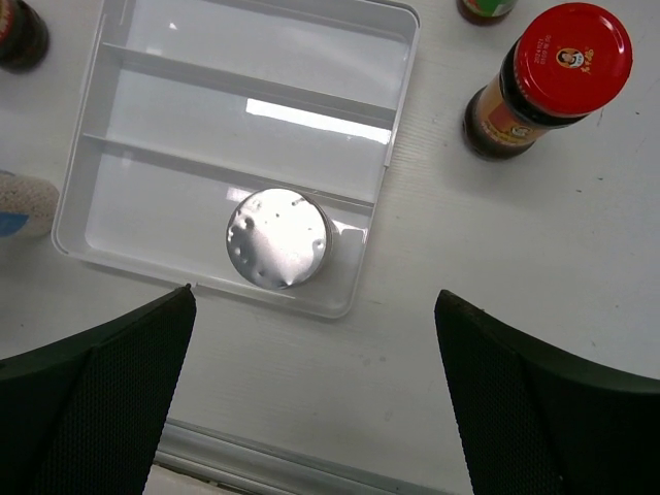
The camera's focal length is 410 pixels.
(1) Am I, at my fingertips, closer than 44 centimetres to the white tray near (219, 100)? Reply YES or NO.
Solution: YES.
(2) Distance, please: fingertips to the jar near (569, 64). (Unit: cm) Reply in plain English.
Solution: The jar near (569, 64) is located 21.2 centimetres from the end effector's fingertips.
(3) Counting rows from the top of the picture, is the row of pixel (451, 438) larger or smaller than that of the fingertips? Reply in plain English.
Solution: The row number is larger for pixel (451, 438).
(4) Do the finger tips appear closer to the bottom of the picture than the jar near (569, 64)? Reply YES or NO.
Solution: YES.
